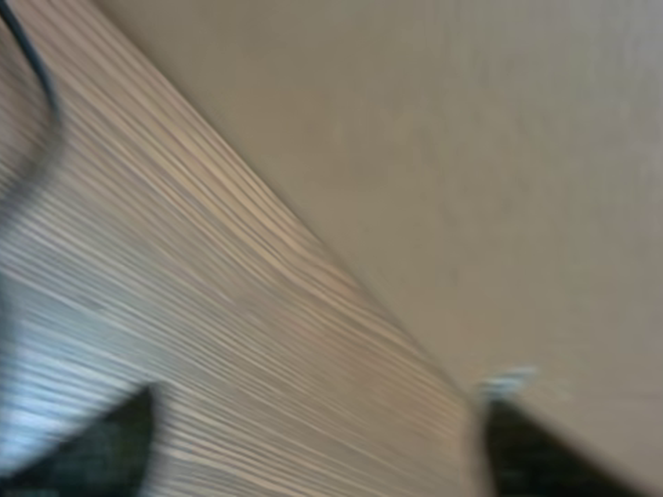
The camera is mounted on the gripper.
<question>Tell me the distance from the viewpoint to the spot at pixel (387, 250). [centimetres] Tell me briefly.</question>
<answer>Around 33.5 cm.</answer>
<question>Which has more distance from the camera: the spot at pixel (496, 210) or the spot at pixel (76, 265)? Answer in a sentence.</question>
<answer>The spot at pixel (496, 210) is the farther one.</answer>
<question>Give me the depth of the spot at pixel (524, 333). [centimetres] Answer in a sentence.</question>
<answer>It's roughly 39.6 cm from the lens.</answer>
